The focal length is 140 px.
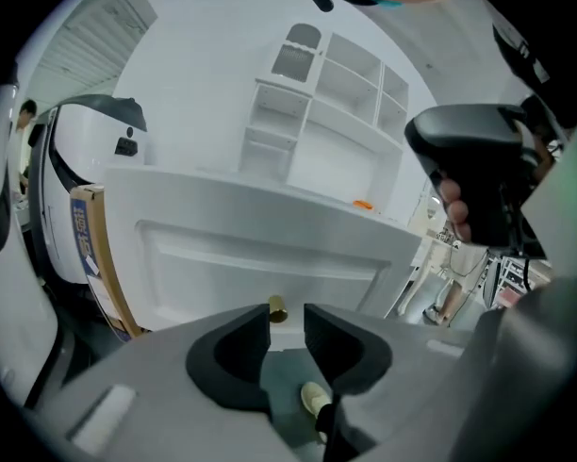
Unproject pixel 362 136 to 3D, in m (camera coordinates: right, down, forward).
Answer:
(0.481, -0.618, 0.772)

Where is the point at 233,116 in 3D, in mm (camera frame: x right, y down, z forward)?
(-321, -681, 679)

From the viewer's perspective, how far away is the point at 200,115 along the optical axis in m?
0.64

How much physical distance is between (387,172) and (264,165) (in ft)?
2.72

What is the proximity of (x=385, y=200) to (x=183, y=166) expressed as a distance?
1.30 metres

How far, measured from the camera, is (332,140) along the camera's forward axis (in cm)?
84.3

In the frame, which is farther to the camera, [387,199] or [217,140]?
[387,199]

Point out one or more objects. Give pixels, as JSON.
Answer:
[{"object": "small brass knob", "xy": [277, 311]}]

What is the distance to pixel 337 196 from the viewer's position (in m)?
0.96

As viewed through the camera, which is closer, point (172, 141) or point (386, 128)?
point (172, 141)

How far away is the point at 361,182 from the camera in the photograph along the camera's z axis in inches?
38.05

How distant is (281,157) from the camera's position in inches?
32.17

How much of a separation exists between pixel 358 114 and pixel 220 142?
2.951ft

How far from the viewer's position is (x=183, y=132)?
2.109 ft

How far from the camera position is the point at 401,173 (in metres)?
1.00

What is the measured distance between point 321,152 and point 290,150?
23.9cm

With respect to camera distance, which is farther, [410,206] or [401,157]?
[410,206]

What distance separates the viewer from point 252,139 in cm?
70.7
